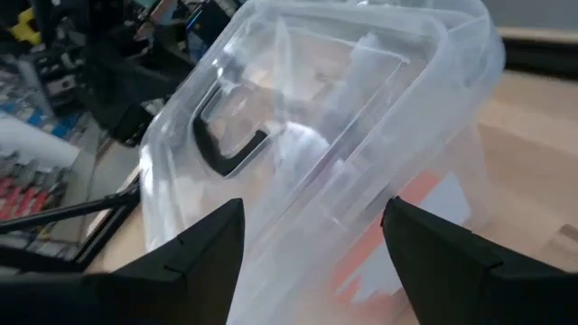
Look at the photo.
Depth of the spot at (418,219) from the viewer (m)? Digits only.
0.083
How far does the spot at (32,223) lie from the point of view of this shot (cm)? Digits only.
58.3
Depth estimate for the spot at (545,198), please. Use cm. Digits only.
19.4
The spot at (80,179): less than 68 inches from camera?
no
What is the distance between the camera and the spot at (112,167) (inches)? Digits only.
143.7
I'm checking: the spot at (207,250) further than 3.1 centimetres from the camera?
yes
